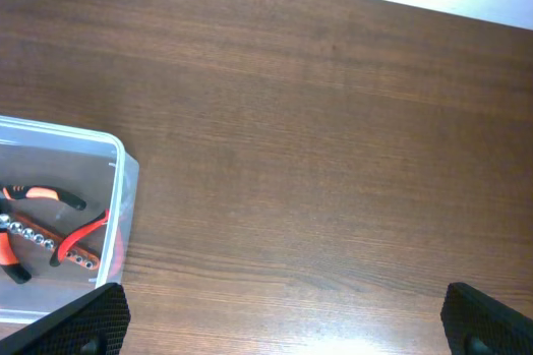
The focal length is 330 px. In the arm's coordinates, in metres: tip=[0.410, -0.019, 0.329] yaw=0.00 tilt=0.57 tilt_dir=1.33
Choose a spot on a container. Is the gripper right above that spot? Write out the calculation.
Container: at (32, 153)
Spot straight below the gripper: (241, 237)
Error right in the image ≈ -0.260 m
Error up in the image ≈ 0.102 m
Image right, in the arm's axes = (cos(yaw), sin(yaw)) = (cos(0.00), sin(0.00)) = (1.000, 0.000)
Image up, in the arm's axes = (-sin(yaw), cos(yaw)) = (0.000, 1.000)
Move = error right × image right + error up × image up = -0.260 × (1.000, 0.000) + 0.102 × (0.000, 1.000) = (-0.260, 0.102) m
Target = tip + move = (0.410, -0.019) + (-0.260, 0.102) = (0.150, 0.083) m
Length of the move = √((-0.260)² + 0.102²) = 0.279 m
Lined up (within 0.02 m)? 0.279 ≥ 0.02, so no
